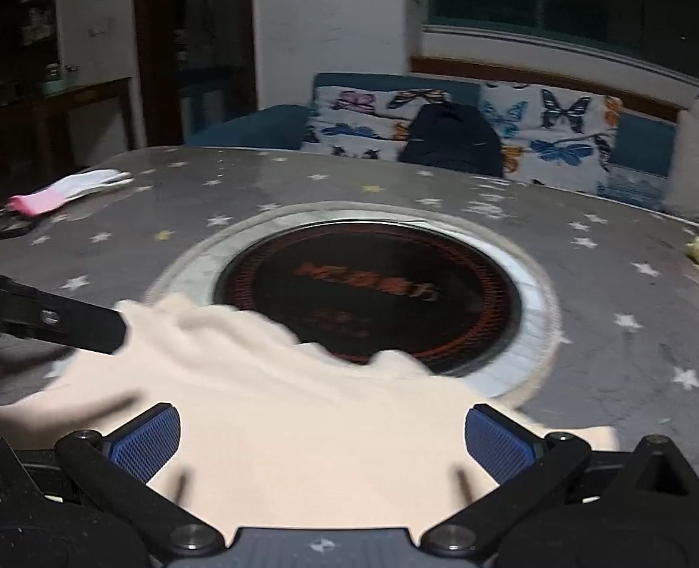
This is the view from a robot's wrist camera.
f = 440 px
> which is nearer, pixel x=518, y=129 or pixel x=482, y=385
Pixel x=482, y=385
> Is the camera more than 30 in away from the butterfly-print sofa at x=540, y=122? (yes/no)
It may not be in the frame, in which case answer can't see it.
Yes
